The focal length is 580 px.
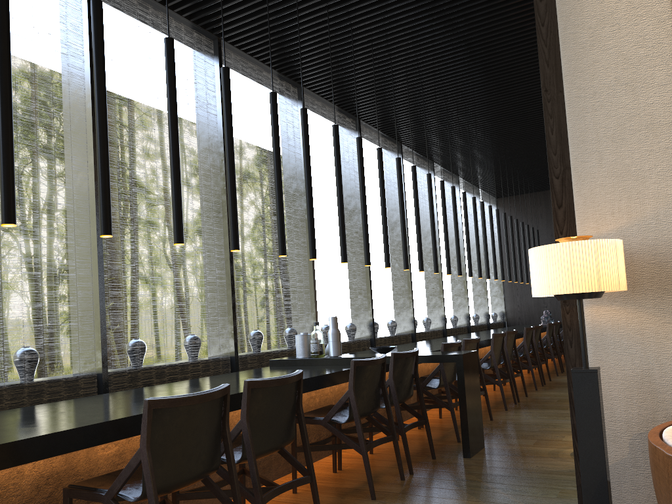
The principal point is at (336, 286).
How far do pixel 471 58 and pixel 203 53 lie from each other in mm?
2966

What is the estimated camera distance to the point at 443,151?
10.3 meters

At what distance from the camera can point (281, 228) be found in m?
4.37

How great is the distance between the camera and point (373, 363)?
3.61m

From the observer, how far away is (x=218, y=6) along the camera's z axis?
5216 mm

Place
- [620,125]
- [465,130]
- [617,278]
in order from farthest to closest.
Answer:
[465,130] → [620,125] → [617,278]

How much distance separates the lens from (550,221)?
559 inches

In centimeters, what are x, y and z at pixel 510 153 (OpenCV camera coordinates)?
(322, -245, 1072)

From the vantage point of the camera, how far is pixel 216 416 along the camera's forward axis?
96.5 inches

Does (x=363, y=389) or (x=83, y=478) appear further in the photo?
(x=363, y=389)

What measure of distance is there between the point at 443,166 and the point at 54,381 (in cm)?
891

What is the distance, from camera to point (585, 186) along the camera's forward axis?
9.01 ft

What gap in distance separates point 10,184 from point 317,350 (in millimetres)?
2924

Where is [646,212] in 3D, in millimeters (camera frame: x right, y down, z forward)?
(1399, -334, 2615)

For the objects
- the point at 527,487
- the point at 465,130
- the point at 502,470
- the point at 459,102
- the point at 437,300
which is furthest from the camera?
the point at 437,300

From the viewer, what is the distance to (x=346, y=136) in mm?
8450

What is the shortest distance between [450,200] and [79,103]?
9.01 m

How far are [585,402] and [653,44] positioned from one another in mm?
1630

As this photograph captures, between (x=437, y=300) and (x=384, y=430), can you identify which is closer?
(x=384, y=430)

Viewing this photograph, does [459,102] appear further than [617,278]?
Yes

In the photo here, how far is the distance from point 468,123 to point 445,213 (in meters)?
1.97

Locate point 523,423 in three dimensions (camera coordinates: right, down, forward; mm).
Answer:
(1748, 1280, 5419)

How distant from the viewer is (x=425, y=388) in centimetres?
501
